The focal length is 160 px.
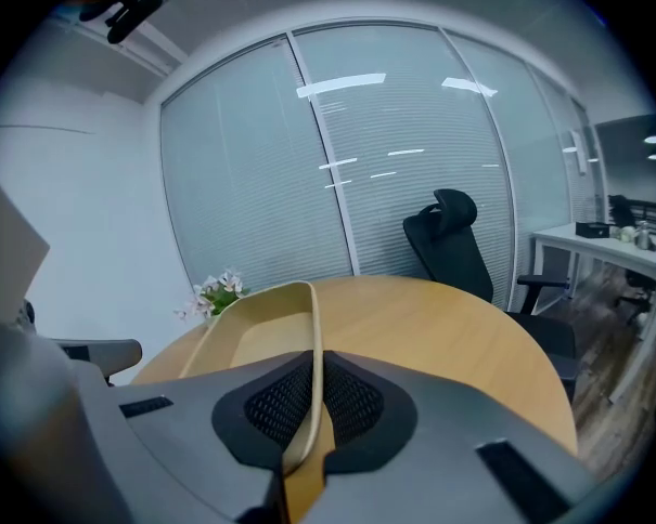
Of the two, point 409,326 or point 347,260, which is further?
point 347,260

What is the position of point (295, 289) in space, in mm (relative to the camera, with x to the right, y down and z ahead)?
(-32, 28, 160)

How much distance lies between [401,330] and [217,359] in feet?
1.052

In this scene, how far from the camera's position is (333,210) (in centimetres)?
76.6

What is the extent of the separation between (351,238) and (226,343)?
70.7 centimetres

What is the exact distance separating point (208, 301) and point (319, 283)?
1.618ft

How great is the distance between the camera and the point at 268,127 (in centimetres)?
67.8

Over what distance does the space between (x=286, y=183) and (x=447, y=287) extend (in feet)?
2.580

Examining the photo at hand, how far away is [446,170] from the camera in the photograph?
68.3cm

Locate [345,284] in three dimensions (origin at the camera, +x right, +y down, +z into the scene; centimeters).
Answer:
(7.2, 9.2, 67.3)

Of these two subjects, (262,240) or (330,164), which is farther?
(262,240)

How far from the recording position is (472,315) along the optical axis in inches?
10.86

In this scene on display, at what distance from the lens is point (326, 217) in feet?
2.539

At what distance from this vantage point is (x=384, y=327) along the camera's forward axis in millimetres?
331

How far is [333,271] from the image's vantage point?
2.722ft

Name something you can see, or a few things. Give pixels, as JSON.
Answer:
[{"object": "desk", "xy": [595, 245]}]

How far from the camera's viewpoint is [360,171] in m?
0.718
